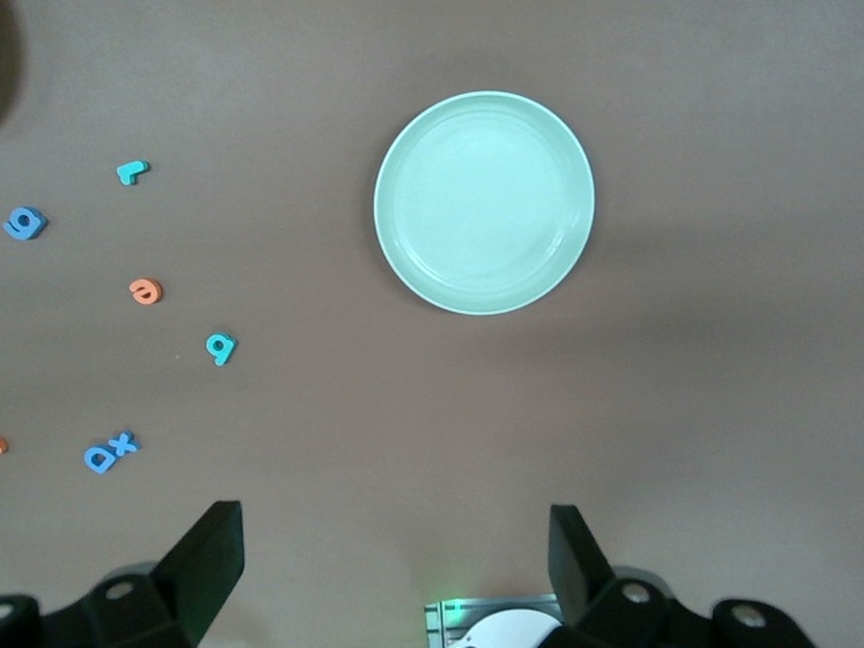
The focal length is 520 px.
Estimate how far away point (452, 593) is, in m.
0.658
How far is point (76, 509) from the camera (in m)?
0.607
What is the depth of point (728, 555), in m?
0.641
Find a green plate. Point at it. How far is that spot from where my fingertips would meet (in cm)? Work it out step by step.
Where the fingertips would meet: pixel (401, 516), depth ≈ 16.4 cm
Green plate: pixel (483, 203), depth ≈ 48.7 cm
Forward = object depth − fingertip depth = 48.7 − 16.4 = 32.3 cm
Right of the fingertips ≈ 5.6 cm
Down from the fingertips ≈ -17.4 cm
Total distance = √(forward² + right² + down²) = √(32.3² + 5.6² + (-17.4)²) = 37.1 cm
